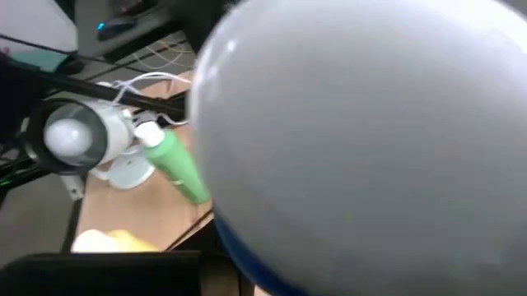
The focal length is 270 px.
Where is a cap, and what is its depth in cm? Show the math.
Location: (149, 131)
Opposite edges: (139, 124), (159, 143)
Apparent size = sqrt((159 - 139)^2 + (143 - 124)^2) = 28 px
True size ≈ 3.3 cm
Depth = focal length * true size / apparent size = 270 * 3.3 / 28 = 31.8 cm
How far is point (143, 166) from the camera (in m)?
0.517
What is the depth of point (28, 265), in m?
0.034
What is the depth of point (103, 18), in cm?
94.2
